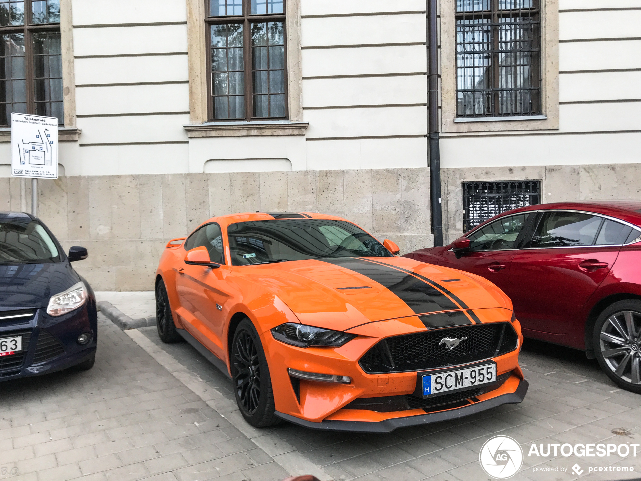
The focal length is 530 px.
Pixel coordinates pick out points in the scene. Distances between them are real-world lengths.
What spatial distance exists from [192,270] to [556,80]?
25.0 feet

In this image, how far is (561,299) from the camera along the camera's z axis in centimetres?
465

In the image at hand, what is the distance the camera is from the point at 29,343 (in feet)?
13.6

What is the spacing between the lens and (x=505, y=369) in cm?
343

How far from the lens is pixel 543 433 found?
3.46 meters

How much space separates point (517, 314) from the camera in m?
5.11

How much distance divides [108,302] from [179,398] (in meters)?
4.58

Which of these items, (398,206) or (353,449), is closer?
(353,449)

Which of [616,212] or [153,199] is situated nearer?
[616,212]

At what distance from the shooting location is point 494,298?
367cm

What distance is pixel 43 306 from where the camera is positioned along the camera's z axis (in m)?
4.27

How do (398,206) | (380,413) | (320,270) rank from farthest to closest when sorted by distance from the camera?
(398,206), (320,270), (380,413)

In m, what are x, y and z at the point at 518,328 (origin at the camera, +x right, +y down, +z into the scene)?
(1.34, 0.59, 3.61)

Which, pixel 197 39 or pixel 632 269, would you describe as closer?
pixel 632 269

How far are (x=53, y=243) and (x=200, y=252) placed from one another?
186 cm

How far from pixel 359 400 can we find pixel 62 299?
9.13 ft

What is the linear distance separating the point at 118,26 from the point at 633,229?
8.87 meters

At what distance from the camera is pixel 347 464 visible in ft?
10.1

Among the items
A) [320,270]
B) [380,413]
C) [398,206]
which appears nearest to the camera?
[380,413]

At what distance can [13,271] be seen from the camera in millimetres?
4621

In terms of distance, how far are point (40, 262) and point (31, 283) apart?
1.69ft

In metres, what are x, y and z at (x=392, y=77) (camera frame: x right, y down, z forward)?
(1.27, -2.86, 9.37)

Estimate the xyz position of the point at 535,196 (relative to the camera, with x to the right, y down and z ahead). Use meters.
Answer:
(3.80, -0.78, 9.46)
